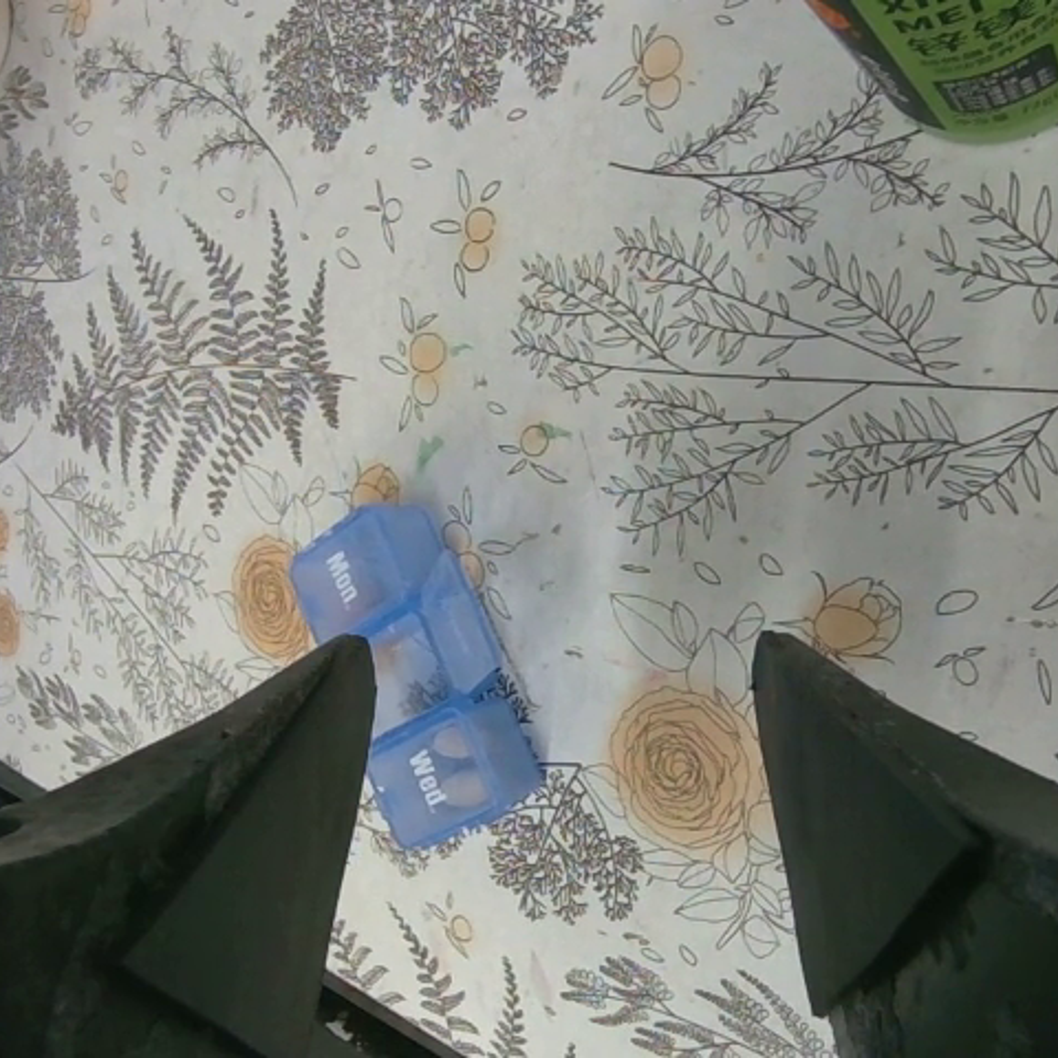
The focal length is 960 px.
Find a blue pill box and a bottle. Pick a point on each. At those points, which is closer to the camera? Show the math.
Blue pill box: at (380, 583), depth ≈ 24.7 cm
Bottle: at (988, 67), depth ≈ 14.5 cm
Compare the depths: 14.5 < 24.7
Closer to the camera: bottle
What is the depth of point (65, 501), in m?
0.367
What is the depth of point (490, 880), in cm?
26.4
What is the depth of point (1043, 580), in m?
0.182
